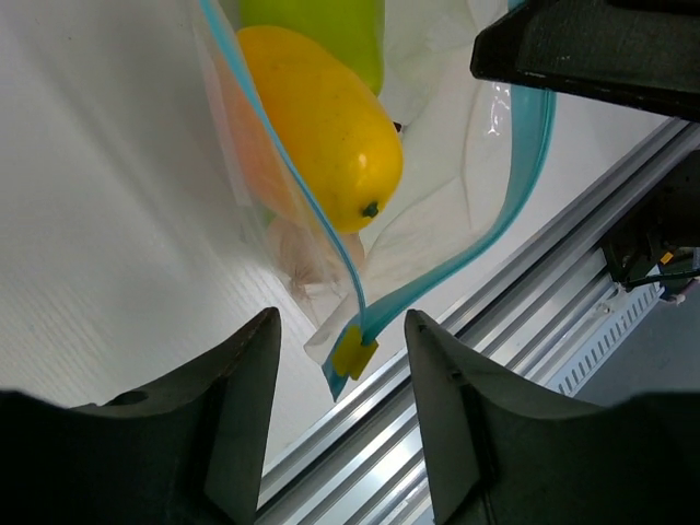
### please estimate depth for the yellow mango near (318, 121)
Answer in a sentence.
I'd estimate 5.5 inches.

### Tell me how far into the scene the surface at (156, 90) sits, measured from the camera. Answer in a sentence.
It's roughly 9.4 inches from the lens.

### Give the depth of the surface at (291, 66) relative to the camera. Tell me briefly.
5.8 inches or so.

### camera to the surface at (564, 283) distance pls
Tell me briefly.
16.1 inches from the camera.

